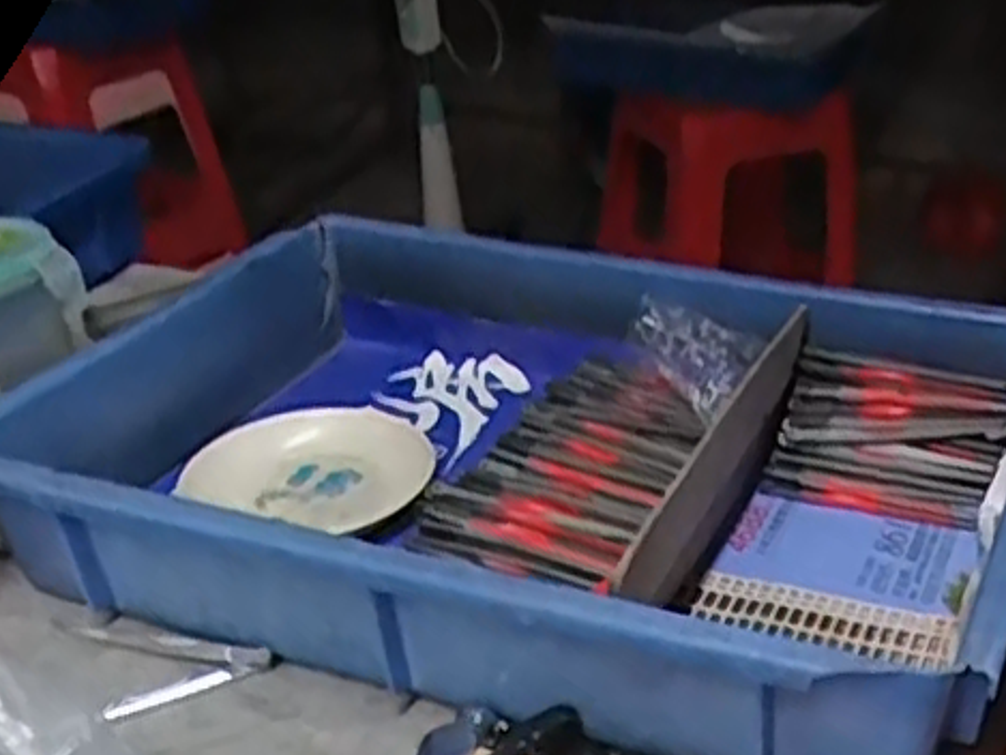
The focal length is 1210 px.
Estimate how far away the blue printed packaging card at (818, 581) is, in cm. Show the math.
Endpoints: (717, 557), (965, 605)
True size ≈ 11.3 cm
Size in the image = √((965 - 717)² + (605 - 557)²) = 253 px
Distance = focal length × true size / size in the image = 1210 × 11.3 / 253 = 54.0 cm
